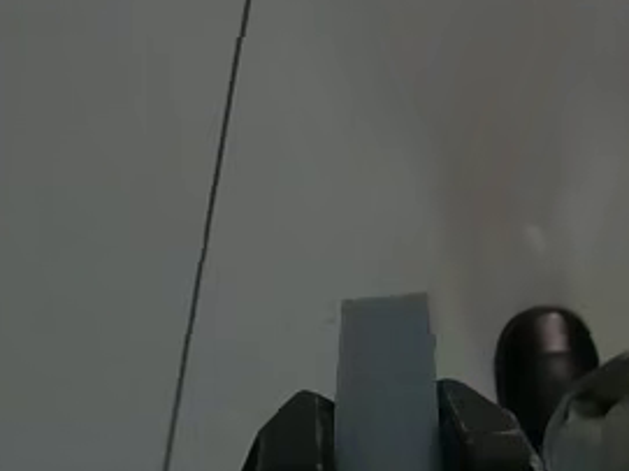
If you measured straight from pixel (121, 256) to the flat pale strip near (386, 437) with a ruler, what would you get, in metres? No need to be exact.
0.59 metres
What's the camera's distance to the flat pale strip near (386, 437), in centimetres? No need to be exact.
10 centimetres
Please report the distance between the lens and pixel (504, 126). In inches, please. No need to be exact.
25 inches
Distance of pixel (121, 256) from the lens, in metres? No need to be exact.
0.67 metres
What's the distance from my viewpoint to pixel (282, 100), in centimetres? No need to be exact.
65 centimetres
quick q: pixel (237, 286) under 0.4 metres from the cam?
no
